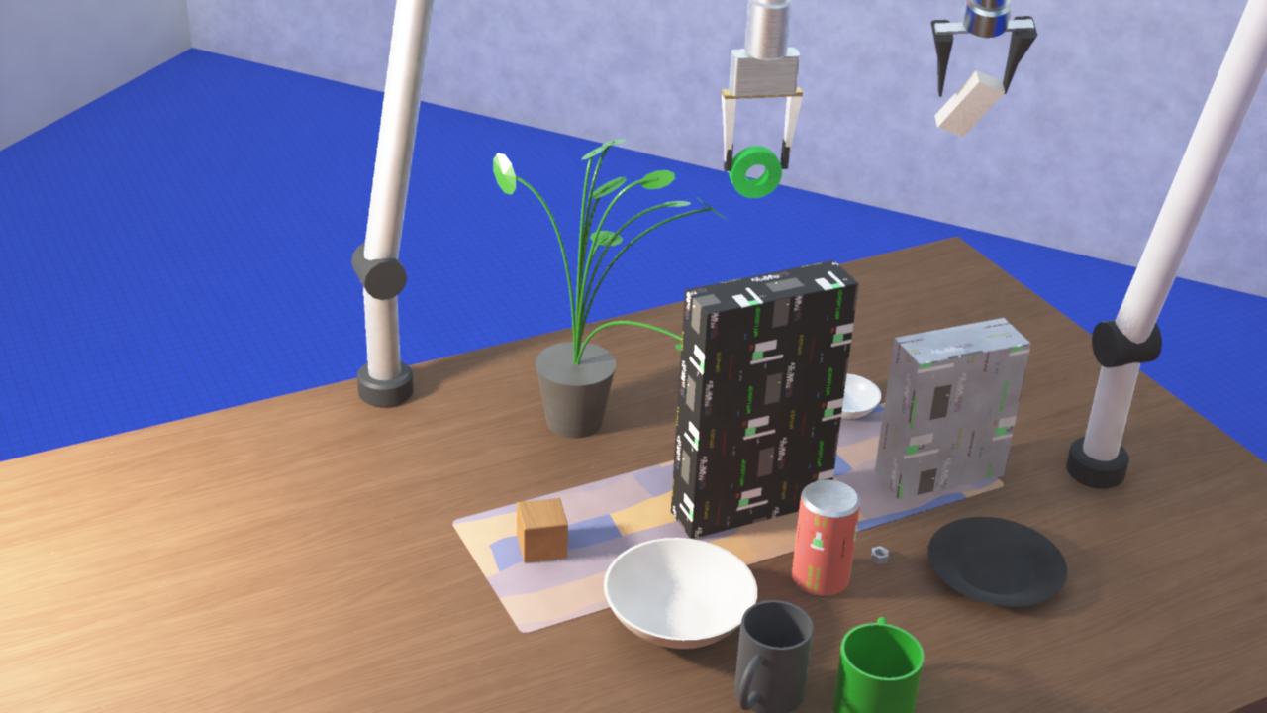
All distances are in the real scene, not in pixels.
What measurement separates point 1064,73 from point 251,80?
8.276 feet

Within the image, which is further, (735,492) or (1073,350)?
(1073,350)

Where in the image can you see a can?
(826, 538)

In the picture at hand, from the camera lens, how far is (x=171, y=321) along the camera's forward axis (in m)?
3.94

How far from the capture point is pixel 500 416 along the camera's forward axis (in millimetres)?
2115

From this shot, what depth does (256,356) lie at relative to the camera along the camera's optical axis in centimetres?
382.0

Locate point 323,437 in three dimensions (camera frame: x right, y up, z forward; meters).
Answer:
(-0.395, -0.103, 2.062)

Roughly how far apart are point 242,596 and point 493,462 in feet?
1.21

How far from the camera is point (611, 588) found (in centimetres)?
178.2

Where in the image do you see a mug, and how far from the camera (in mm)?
[878, 660], 1709 mm

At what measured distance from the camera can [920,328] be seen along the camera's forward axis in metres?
2.34

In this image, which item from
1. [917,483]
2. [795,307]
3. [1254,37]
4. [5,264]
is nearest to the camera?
[1254,37]

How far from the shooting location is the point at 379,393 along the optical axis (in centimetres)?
210.5

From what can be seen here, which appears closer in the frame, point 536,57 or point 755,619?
point 755,619

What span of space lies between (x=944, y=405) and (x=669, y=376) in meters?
0.42

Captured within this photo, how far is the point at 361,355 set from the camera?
3.85m

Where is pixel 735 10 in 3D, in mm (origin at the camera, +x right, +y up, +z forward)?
(282, 953, 4469)

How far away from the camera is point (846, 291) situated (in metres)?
1.81

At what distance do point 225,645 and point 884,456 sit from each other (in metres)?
0.82
